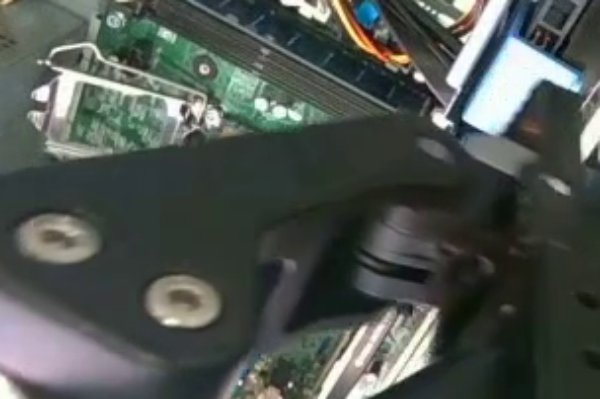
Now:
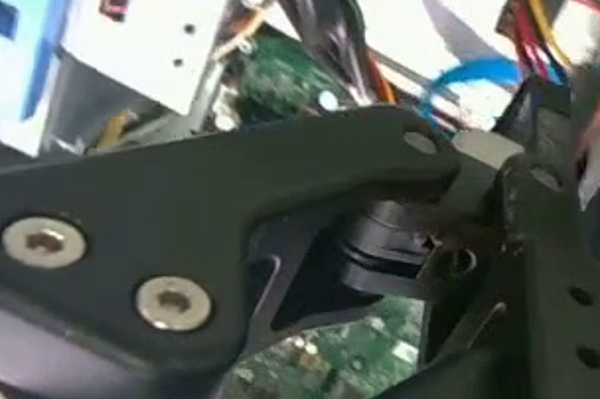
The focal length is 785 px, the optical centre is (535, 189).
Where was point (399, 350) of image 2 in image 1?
hidden
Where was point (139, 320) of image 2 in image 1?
on the gripper
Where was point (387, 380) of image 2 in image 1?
hidden
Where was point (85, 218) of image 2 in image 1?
on the gripper
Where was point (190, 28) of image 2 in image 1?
out of view
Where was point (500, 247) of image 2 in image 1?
on the gripper
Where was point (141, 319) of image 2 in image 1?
on the gripper
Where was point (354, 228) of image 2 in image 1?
on the gripper
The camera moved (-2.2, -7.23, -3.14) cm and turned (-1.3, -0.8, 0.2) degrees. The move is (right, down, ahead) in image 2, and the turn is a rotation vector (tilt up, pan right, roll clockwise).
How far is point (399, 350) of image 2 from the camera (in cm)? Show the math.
Same point in image 1: hidden, so can't triangulate
Estimated depth ≈ 43.4 cm
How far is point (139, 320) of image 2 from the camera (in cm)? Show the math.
Same point in image 1: it moves with the camera, so can't triangulate
Estimated depth ≈ 6.8 cm
